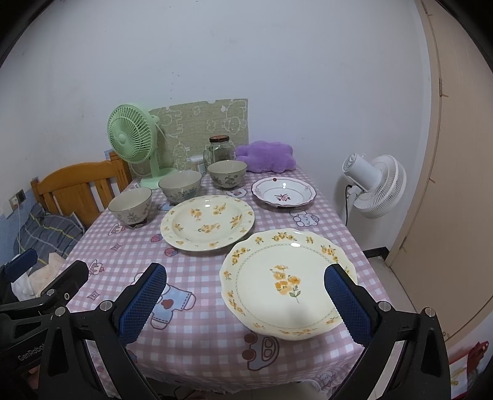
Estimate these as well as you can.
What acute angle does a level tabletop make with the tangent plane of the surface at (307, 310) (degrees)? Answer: Approximately 7°.
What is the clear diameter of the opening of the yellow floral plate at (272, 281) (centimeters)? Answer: Approximately 19.7 centimeters.
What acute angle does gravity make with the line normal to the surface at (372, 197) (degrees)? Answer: Approximately 62°.
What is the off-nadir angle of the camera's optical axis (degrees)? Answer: Approximately 61°.
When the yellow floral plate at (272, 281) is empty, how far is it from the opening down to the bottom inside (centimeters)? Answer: Approximately 2.9 centimeters.
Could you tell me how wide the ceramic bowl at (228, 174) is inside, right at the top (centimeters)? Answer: Approximately 11.3 centimeters.
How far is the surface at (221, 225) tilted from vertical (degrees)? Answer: Approximately 85°.
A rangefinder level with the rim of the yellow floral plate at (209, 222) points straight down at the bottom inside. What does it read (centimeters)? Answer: Approximately 2.8 centimeters.
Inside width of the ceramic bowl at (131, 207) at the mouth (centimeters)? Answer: Approximately 11.5 centimeters.
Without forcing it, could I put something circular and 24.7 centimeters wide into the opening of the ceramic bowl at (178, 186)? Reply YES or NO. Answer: NO.
